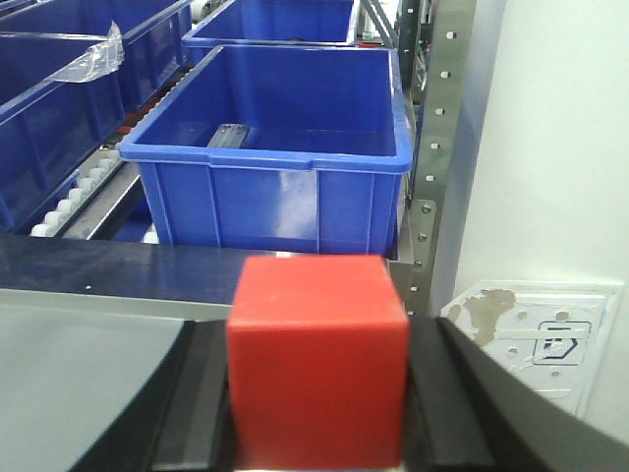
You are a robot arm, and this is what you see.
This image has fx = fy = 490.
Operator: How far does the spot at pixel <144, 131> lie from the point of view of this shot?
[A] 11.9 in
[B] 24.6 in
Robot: B
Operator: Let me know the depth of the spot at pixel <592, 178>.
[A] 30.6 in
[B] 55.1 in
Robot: A
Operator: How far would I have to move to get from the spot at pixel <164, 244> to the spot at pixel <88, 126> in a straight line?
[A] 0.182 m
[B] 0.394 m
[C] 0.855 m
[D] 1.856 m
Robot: B
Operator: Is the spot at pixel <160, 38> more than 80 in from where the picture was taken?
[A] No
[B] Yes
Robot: A
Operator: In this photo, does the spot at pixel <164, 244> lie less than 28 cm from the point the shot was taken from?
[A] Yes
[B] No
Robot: B
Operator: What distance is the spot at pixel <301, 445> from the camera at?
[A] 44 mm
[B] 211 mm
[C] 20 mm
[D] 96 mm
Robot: D
